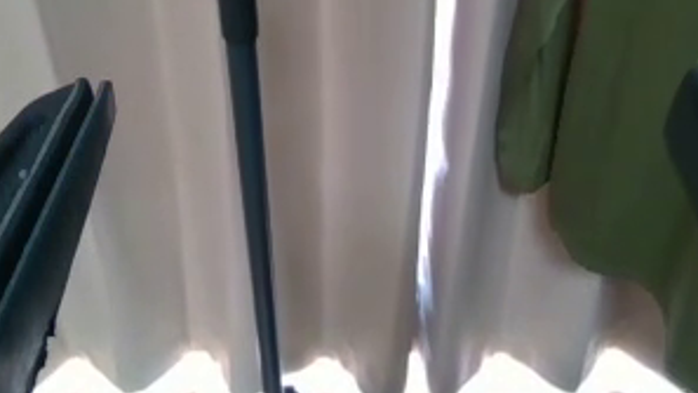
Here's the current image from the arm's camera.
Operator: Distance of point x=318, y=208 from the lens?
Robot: Looks like 952 mm.
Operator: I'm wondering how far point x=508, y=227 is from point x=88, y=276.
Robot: Roughly 535 mm.
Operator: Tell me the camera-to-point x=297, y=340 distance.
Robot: I'd estimate 1120 mm.
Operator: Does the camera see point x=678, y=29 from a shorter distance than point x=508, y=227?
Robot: Yep.
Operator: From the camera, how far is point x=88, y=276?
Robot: It's about 987 mm away.
